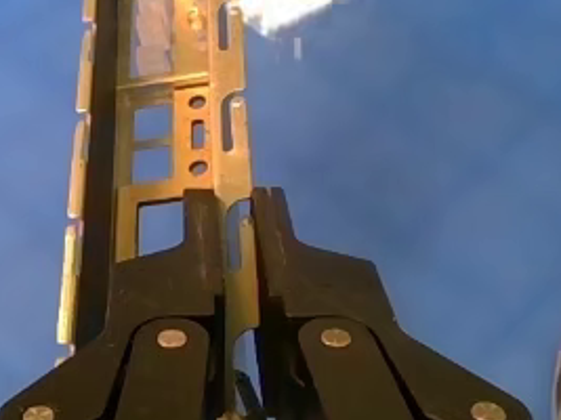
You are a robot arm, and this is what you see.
[INFO] the spot at pixel (543,118) range from camera: 12 inches
[INFO] estimated depth of the spot at pixel (555,213): 11 inches
[INFO] the spot at pixel (412,393) camera depth: 4 inches
[INFO] deeper of the spot at pixel (225,30) and the spot at pixel (515,326): The spot at pixel (515,326)
[INFO] depth to the spot at pixel (114,349): 5 inches
[INFO] the spot at pixel (393,385) z-depth: 4 inches
[INFO] Euclidean distance the spot at pixel (393,385) to the spot at pixel (225,30): 4 inches
